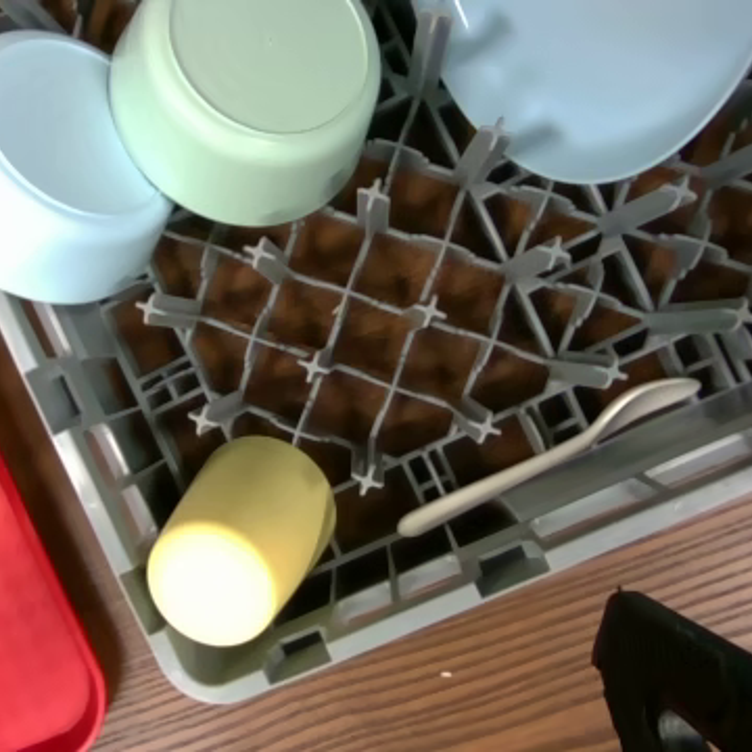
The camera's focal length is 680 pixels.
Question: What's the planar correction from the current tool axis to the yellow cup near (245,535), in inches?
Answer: 0.5 inches to the left, 3.9 inches down

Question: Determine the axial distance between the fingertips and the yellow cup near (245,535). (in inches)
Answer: about 5.8 inches

